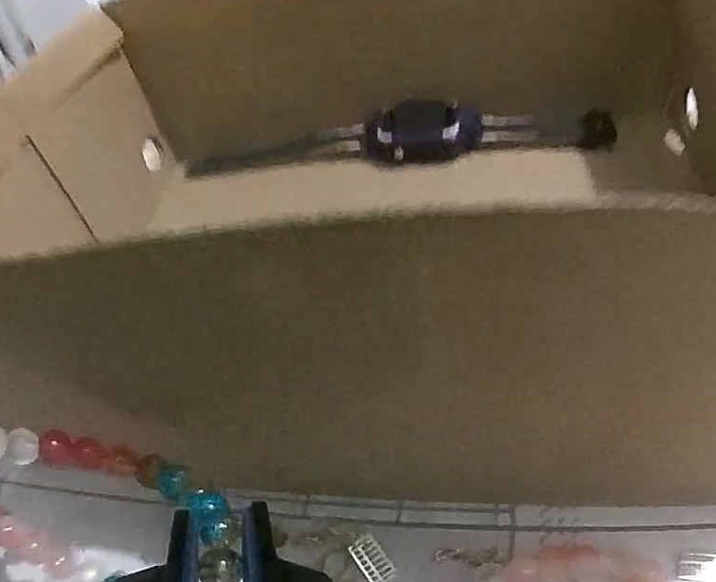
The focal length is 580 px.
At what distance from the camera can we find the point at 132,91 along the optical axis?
284mm

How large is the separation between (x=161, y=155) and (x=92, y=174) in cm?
6.6

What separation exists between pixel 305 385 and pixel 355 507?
58 mm

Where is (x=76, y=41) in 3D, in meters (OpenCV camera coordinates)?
(-0.125, -0.127, 0.239)

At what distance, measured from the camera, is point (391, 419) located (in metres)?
0.126

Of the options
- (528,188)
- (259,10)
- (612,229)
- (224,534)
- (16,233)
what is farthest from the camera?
(259,10)

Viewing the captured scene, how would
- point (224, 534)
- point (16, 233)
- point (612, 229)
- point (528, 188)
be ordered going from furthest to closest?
point (528, 188) > point (16, 233) > point (224, 534) > point (612, 229)

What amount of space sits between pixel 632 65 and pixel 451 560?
0.255 m

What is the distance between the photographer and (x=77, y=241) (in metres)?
0.231

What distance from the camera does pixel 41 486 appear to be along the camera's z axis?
0.597ft

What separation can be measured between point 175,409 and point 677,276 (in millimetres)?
114

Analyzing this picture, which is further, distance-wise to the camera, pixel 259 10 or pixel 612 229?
pixel 259 10

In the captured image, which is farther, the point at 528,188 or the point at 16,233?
the point at 528,188

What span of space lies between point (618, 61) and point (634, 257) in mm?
233

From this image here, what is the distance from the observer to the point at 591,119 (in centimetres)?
26.1

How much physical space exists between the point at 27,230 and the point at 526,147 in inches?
8.66

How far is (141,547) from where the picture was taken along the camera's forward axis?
159mm

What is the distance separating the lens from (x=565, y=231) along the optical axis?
0.273 feet

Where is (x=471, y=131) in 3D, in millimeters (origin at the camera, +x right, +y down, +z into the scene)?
(55, -75, 264)

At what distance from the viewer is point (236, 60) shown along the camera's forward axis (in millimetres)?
290

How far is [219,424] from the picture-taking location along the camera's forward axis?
0.452 ft

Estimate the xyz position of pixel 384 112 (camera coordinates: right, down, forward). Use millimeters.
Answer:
(16, -89, 282)

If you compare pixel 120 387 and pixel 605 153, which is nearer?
pixel 120 387
